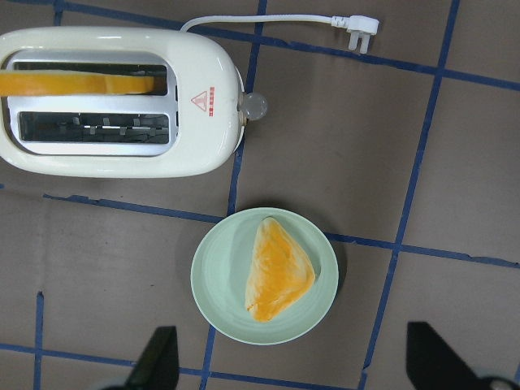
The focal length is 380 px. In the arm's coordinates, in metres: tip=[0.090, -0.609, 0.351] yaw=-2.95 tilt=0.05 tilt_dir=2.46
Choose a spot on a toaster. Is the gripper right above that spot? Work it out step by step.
Toaster: at (177, 130)
Spot straight below the gripper: (263, 201)
Offset right in the picture ≈ -0.078 m
Offset up in the picture ≈ 0.092 m
Picture right, in the arm's axes = (cos(yaw), sin(yaw)) = (cos(-2.95), sin(-2.95)) = (-0.982, -0.190)
Picture up, in the arm's axes = (-sin(yaw), cos(yaw)) = (0.190, -0.982)
Move = offset right × picture right + offset up × picture up = -0.078 × (-0.982, -0.190) + 0.092 × (0.190, -0.982) = (0.094, -0.076) m
Target = tip + move = (0.090, -0.609) + (0.094, -0.076) = (0.184, -0.685) m
Distance to move = √(0.094² + (-0.076)²) = 0.121 m
Lined up (within 0.02 m)? 0.121 ≥ 0.02, so no
